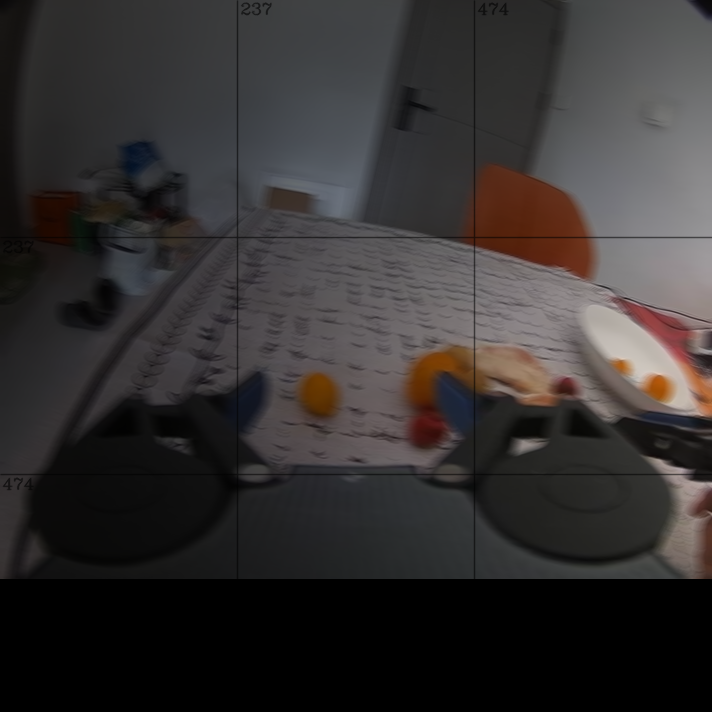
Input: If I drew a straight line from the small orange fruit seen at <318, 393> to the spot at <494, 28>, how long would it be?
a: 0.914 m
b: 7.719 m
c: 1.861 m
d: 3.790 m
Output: c: 1.861 m
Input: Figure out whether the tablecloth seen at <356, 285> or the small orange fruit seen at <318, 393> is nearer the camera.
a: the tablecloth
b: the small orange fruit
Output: b: the small orange fruit
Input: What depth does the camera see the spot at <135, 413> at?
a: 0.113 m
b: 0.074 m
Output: b: 0.074 m
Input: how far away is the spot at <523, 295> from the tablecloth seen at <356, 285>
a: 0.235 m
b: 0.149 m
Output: a: 0.235 m
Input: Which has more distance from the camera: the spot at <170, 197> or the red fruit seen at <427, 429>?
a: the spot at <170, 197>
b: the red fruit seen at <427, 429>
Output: a: the spot at <170, 197>
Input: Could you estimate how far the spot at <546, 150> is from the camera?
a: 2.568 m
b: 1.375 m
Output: b: 1.375 m
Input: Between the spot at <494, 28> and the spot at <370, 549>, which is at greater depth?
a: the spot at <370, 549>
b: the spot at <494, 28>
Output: b: the spot at <494, 28>
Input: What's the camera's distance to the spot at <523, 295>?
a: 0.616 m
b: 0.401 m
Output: b: 0.401 m
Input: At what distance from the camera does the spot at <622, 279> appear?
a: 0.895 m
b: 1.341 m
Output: a: 0.895 m
